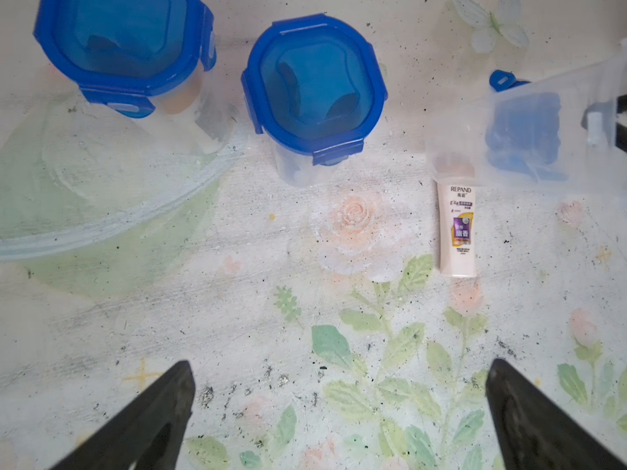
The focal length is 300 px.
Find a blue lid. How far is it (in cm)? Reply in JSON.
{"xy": [313, 85], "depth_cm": 18.4}
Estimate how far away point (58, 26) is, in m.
0.157
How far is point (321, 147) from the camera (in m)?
0.179
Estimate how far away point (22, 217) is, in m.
0.269
